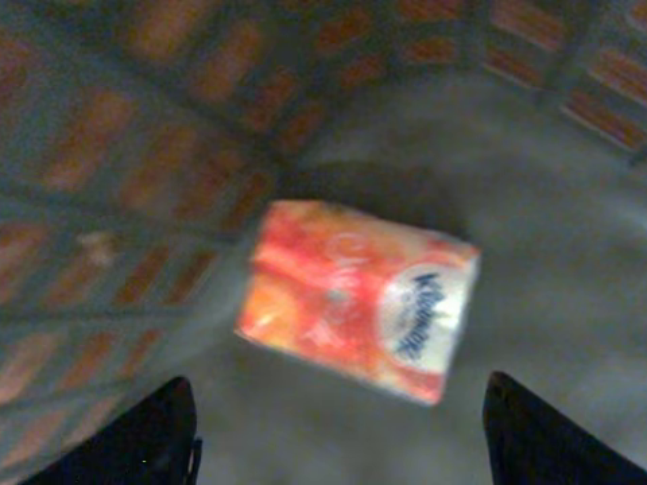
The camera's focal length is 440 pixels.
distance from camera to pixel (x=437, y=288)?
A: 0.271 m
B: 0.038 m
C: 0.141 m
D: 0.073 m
C
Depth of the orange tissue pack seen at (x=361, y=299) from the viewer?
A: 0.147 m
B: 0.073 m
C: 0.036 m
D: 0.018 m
A
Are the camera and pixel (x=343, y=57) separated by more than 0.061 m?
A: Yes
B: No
A
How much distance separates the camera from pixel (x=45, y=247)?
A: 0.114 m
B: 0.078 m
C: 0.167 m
A
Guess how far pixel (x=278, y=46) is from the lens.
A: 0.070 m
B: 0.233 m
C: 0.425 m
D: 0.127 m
D
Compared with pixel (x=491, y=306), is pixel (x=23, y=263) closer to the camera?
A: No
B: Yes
B
